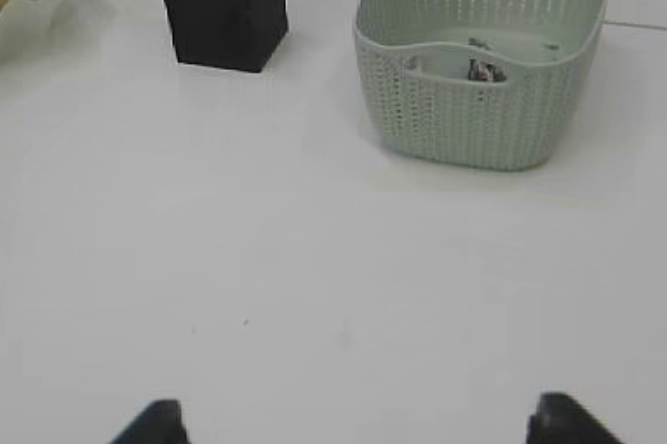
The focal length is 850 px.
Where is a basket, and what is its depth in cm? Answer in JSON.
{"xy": [458, 0], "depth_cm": 69.4}
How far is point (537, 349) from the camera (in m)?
0.464
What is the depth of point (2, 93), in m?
0.664
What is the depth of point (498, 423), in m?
0.431
